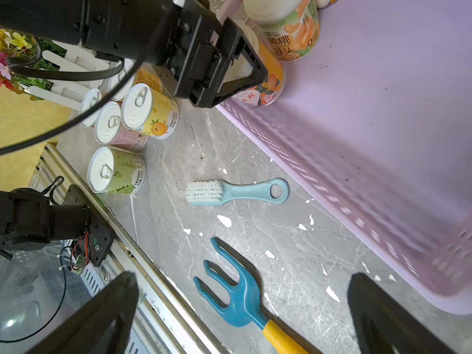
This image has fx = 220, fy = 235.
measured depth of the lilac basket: 238 millimetres
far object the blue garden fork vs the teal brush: the teal brush
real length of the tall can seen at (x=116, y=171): 98 millimetres
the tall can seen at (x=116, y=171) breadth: 69 millimetres
